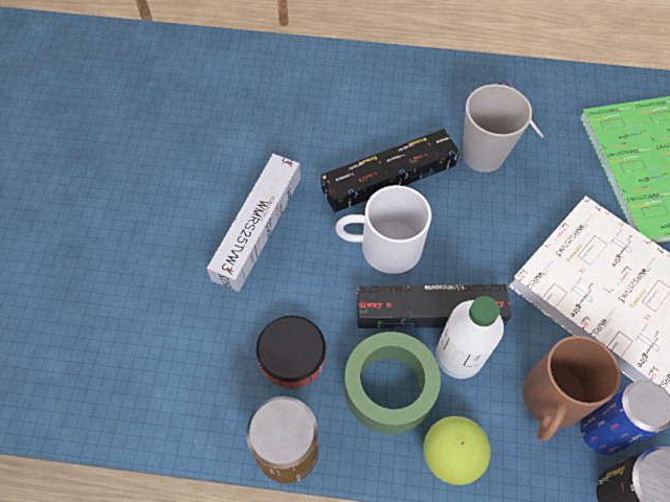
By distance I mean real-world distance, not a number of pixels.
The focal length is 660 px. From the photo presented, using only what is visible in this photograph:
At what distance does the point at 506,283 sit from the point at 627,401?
24.3 cm

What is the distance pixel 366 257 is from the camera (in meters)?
0.888

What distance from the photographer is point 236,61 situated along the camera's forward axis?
105.5 centimetres

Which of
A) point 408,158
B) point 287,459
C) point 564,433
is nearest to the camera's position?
point 287,459

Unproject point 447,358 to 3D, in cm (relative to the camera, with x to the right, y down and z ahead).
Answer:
(13.4, 12.7, 78.7)

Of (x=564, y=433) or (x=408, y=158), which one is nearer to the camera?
(x=564, y=433)

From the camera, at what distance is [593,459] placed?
0.778 meters

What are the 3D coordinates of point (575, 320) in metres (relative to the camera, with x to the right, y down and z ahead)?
(0.299, 0.087, 0.826)

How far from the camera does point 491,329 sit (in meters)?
0.714

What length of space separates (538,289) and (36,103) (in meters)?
0.788

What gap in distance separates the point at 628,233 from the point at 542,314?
0.531 feet

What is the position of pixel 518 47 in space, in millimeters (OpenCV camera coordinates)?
(534, -591, 1925)

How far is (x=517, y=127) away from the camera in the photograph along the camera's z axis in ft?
3.023

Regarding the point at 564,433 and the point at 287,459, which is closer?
the point at 287,459

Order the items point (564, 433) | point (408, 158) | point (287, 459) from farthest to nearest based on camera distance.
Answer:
point (408, 158), point (564, 433), point (287, 459)

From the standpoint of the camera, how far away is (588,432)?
2.511ft

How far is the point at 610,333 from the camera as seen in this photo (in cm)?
81.9

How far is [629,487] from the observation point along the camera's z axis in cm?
67.3

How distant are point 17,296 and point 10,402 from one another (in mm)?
141

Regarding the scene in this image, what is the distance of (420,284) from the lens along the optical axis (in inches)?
34.59

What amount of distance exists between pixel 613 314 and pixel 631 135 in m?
0.301

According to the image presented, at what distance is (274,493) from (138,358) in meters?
0.652
